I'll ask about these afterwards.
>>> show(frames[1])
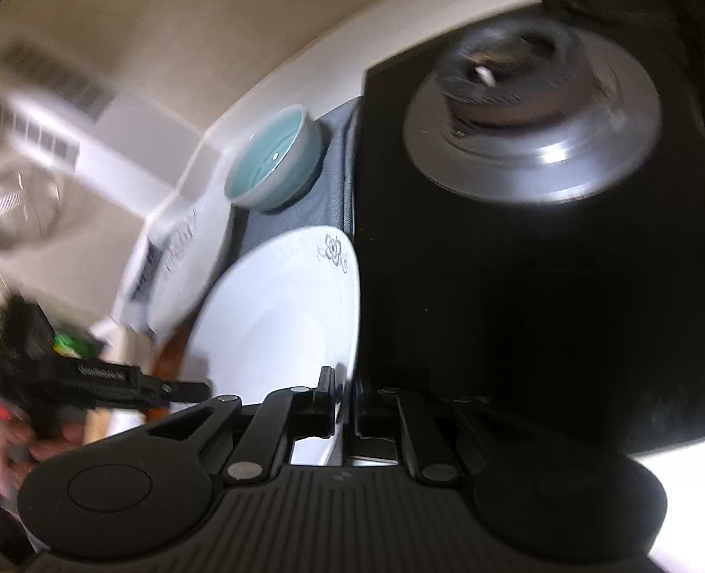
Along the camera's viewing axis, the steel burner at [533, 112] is 16 cm out.
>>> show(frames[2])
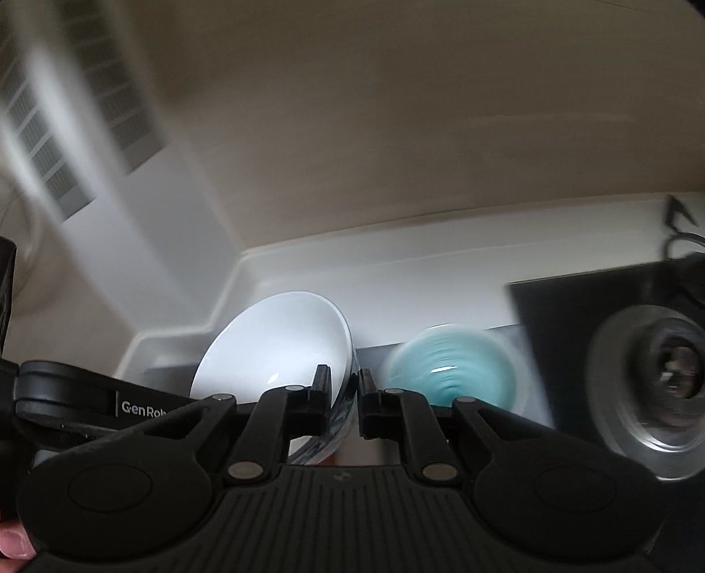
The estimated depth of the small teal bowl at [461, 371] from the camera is 29 cm.
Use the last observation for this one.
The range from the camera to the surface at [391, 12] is 25 cm.
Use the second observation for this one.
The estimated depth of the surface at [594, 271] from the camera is 34 cm.
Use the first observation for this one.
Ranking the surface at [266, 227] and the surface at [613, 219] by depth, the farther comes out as the surface at [266, 227].
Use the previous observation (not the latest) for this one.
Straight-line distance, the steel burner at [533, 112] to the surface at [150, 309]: 49 cm.
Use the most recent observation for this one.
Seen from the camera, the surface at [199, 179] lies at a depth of 40 cm.
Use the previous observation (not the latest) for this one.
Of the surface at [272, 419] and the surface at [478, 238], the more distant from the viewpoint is the surface at [478, 238].
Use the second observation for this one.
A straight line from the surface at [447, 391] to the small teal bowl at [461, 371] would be 2 cm long.
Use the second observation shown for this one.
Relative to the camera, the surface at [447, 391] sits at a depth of 29 cm.
